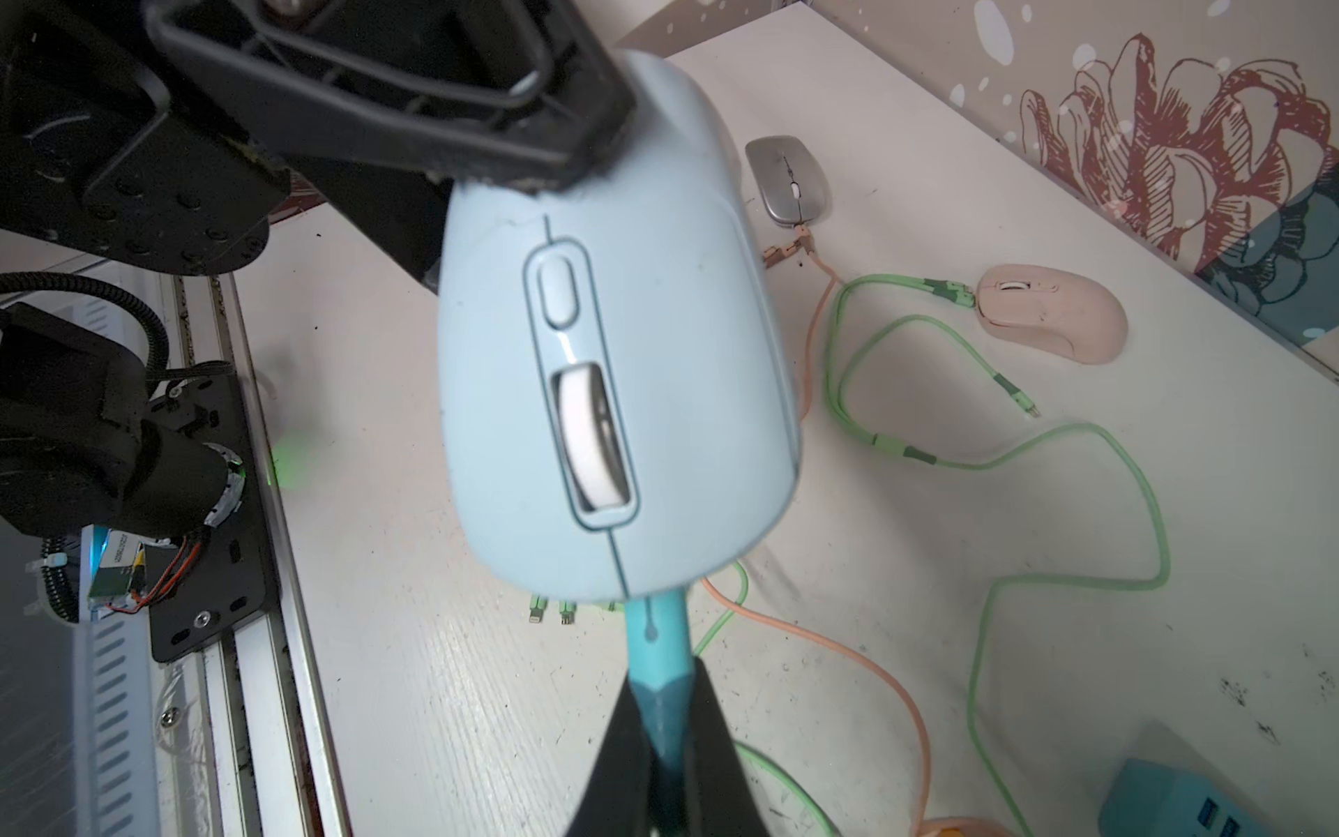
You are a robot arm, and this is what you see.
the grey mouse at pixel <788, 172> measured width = 0.06 meters
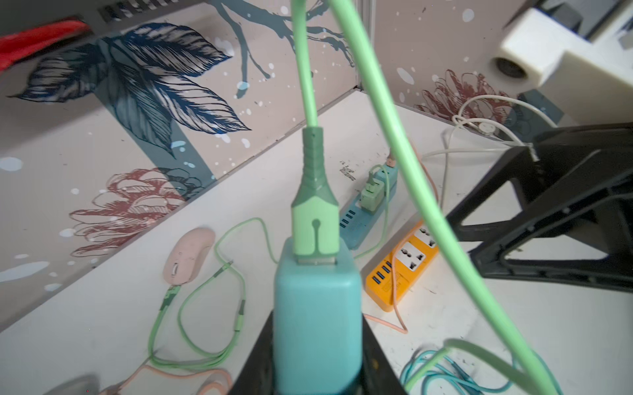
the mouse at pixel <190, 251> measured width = 0.06 meters
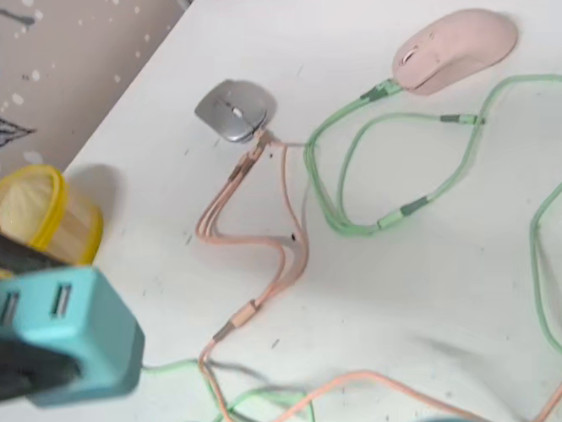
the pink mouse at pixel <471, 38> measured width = 0.05 meters
